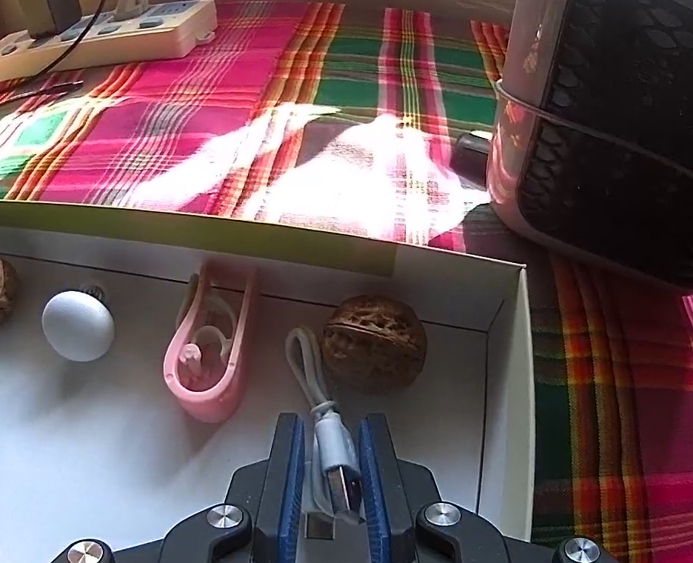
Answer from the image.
> Say the depth of point (58, 336). In centimetres, please.
approximately 12.6 centimetres
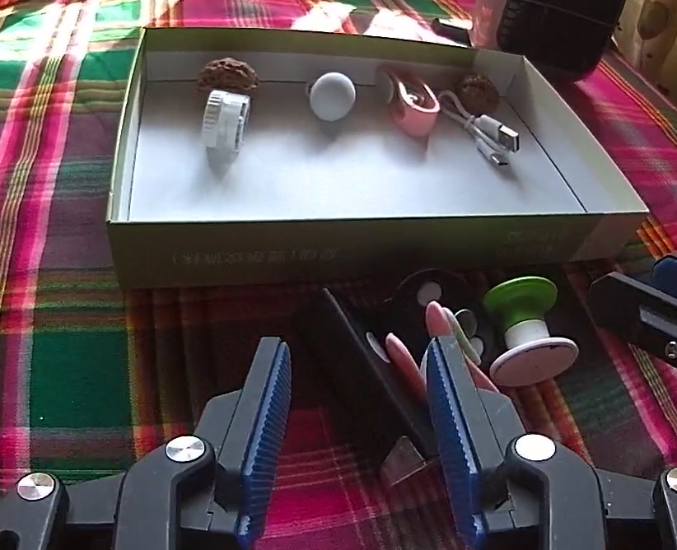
> Say the depth of point (364, 178). In centimetres, please.
approximately 24.3 centimetres
